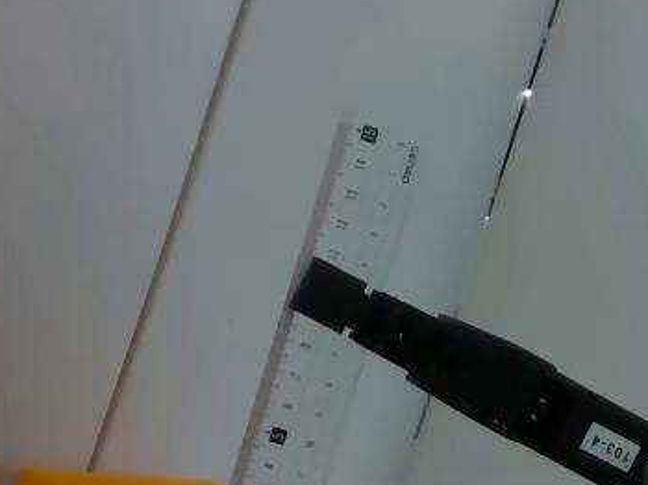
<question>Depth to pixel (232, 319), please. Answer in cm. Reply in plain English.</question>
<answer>In camera coordinates, pixel (232, 319) has a depth of 65.7 cm.</answer>
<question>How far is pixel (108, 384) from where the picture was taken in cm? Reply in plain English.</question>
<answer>The range from the camera to pixel (108, 384) is 57.4 cm.</answer>
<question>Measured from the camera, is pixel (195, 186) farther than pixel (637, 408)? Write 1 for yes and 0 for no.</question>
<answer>0</answer>
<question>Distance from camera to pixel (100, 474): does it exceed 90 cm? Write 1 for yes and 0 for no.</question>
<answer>0</answer>
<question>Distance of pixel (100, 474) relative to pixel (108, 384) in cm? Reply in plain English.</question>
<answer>The vector from pixel (108, 384) to pixel (100, 474) has a length of 5.2 cm.</answer>
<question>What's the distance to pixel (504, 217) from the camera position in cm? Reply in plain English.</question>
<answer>From where the picture was taken, pixel (504, 217) is about 94.4 cm away.</answer>
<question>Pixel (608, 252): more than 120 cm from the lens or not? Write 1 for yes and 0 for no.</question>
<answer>0</answer>
